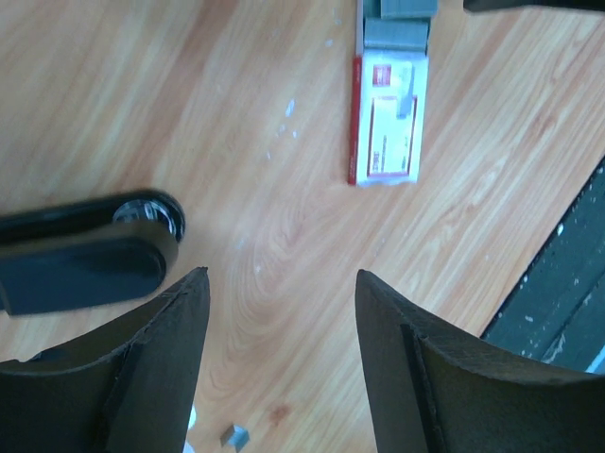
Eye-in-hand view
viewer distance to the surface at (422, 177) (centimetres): 25.2
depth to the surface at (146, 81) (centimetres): 19.0
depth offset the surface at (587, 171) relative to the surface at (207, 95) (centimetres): 9.0
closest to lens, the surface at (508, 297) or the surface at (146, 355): surface at (146, 355)
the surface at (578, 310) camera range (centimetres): 32.3
